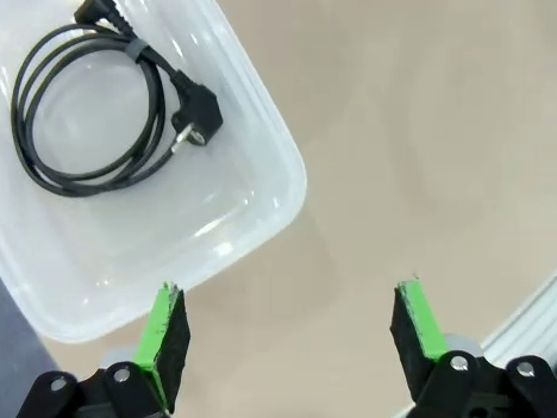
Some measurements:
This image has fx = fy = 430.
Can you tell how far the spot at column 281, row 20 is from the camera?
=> 0.392 meters
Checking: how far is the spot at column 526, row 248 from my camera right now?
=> 0.417 meters
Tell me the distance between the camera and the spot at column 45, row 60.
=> 0.324 meters
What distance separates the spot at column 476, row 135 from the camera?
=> 0.414 meters
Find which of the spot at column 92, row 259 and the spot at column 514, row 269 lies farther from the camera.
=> the spot at column 514, row 269
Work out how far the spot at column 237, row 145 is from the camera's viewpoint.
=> 0.376 meters
